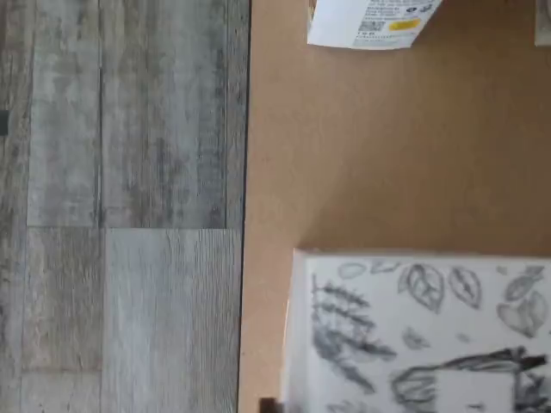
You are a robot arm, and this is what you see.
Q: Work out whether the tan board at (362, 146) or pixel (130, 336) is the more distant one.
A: pixel (130, 336)
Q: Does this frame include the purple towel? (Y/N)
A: N
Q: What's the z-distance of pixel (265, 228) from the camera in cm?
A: 28.5
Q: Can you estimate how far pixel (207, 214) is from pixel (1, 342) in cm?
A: 16.2
